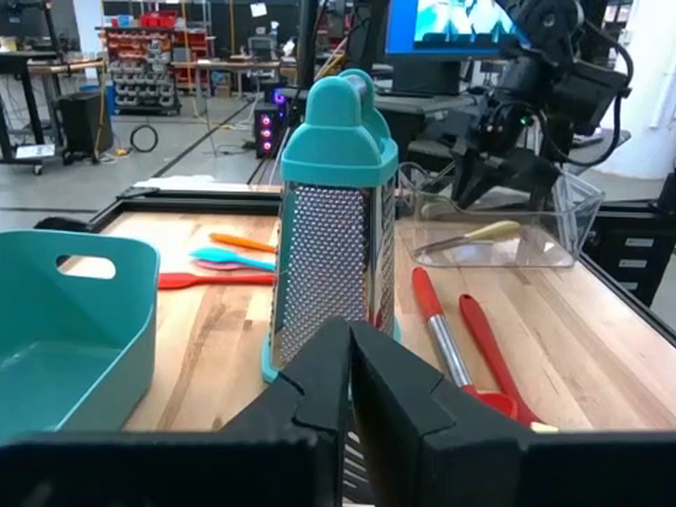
From the lens, pixel (120, 464) is about 0.03 m away.
The Euclidean distance from pixel (120, 464) to pixel (168, 90) measures 5.10 m.
Compared with pixel (209, 480), pixel (159, 171) is farther from the lens by 3.14 m.
The direct distance between pixel (159, 171) and pixel (61, 314) works out to 3.01 m.
Depth comparison of pixel (61, 314) and pixel (23, 168): the farther is pixel (23, 168).
